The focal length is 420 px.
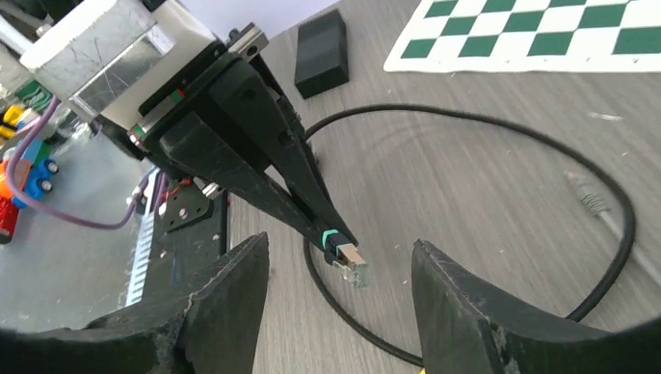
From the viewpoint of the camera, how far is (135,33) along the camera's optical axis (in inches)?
5.43

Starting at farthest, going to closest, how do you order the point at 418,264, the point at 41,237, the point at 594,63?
the point at 41,237 → the point at 594,63 → the point at 418,264

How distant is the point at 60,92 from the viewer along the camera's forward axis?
0.14 m

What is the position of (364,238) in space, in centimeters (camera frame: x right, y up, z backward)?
(3.1, -4.7, -37.6)

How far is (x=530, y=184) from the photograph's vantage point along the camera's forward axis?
333mm

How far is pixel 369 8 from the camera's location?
61.2 centimetres

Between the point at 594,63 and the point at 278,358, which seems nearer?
the point at 278,358

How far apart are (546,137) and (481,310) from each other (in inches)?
12.40

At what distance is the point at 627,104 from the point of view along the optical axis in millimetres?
333

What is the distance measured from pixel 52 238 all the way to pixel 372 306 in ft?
1.78

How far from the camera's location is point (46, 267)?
0.59 meters

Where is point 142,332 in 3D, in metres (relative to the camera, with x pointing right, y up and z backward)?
(-0.029, -0.023, -0.065)

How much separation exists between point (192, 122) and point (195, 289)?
0.11 metres

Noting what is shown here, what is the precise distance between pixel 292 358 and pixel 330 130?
0.26 meters

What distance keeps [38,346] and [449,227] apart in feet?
1.07

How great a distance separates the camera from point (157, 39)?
14.2 cm

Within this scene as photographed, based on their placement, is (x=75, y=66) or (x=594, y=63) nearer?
(x=75, y=66)

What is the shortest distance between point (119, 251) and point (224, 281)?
500 mm

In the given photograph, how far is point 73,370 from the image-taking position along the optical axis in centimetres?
4.9

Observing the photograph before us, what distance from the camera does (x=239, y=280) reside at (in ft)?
0.37

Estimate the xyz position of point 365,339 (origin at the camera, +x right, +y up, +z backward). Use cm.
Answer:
(2.8, -11.9, -32.0)

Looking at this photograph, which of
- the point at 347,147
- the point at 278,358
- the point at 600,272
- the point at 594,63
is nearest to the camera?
the point at 600,272
